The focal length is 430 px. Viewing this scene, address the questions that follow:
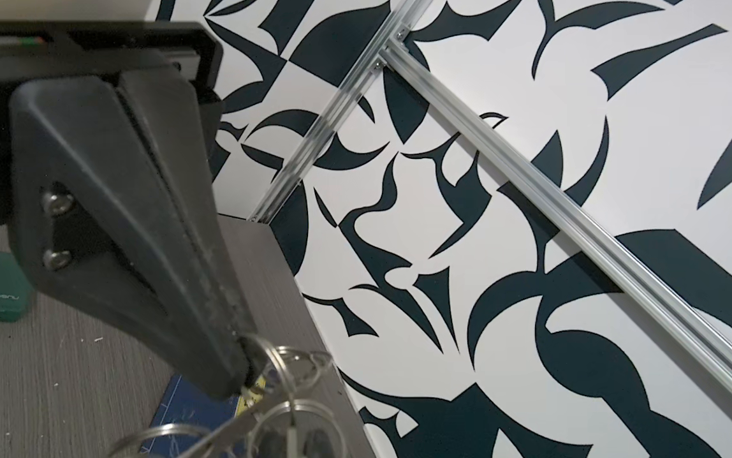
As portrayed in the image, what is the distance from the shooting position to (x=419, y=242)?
70.3 centimetres

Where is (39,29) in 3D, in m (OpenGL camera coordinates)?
(-0.087, 0.050, -0.099)

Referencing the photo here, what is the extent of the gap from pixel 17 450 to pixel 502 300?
0.566 m

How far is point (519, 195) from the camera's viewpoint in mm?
621

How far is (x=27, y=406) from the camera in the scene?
1.197 ft

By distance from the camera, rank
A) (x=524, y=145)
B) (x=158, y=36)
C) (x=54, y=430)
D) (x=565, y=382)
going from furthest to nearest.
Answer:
(x=524, y=145) > (x=565, y=382) > (x=54, y=430) > (x=158, y=36)

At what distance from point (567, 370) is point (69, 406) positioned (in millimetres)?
556

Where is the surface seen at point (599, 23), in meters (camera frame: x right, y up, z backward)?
(0.284, 0.244, -0.584)

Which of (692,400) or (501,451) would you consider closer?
(692,400)

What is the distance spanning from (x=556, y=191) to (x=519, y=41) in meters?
0.222

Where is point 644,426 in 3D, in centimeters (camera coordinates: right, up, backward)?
(28.5, -19.3, -51.9)

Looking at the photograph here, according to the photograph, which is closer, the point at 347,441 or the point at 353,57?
the point at 347,441

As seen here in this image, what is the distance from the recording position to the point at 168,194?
0.099 metres

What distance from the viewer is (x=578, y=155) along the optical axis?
583 mm

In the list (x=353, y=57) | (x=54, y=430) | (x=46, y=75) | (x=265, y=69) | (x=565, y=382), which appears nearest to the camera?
(x=46, y=75)

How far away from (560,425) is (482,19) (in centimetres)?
53.3

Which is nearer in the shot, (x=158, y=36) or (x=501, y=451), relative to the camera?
(x=158, y=36)

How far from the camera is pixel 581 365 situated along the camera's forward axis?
0.558m

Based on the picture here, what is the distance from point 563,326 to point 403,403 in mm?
254

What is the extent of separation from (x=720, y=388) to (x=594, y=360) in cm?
10.3

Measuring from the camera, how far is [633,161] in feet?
1.795

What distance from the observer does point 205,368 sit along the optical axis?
100 mm

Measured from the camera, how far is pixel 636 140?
1.795 ft
